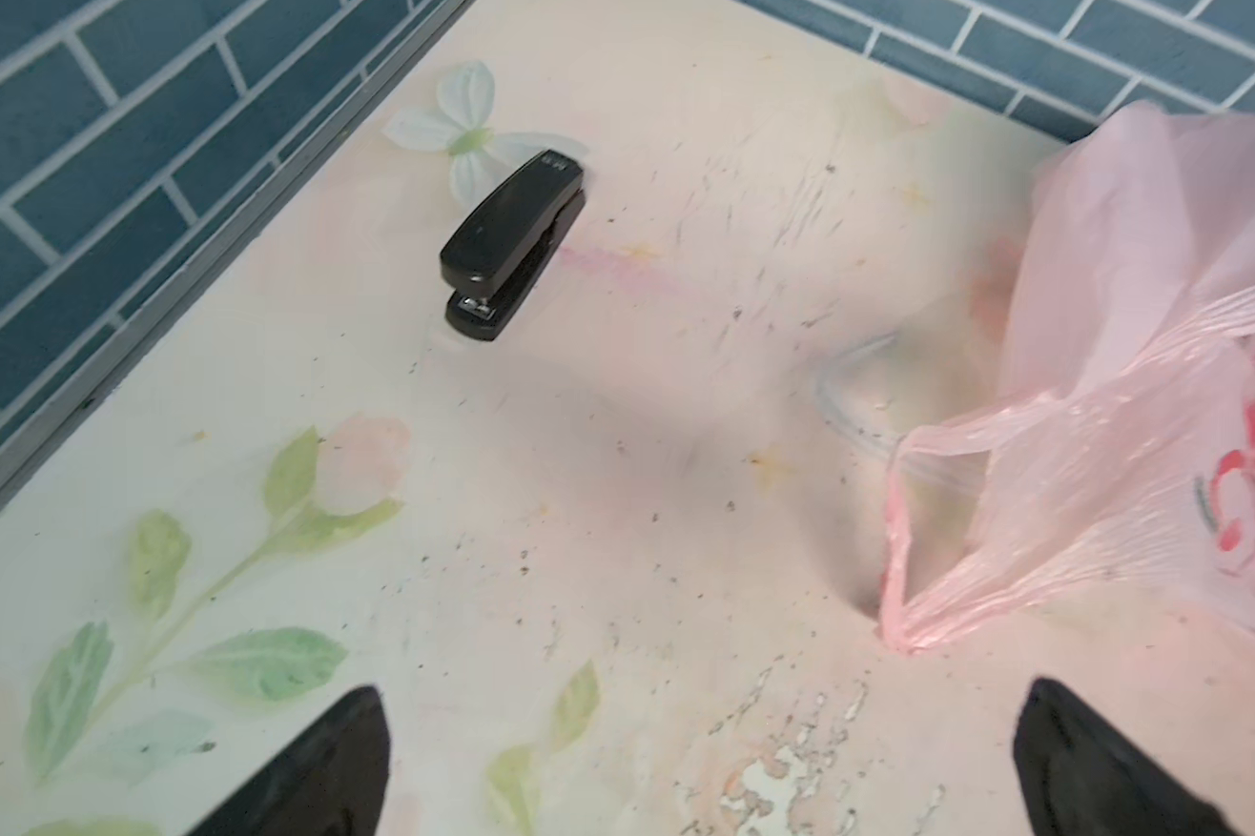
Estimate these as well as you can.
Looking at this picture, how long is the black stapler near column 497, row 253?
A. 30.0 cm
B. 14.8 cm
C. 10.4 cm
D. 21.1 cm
C
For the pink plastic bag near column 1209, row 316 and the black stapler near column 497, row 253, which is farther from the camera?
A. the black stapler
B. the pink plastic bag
A
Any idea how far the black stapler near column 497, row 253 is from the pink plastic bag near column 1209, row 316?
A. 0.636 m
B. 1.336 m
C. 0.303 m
C
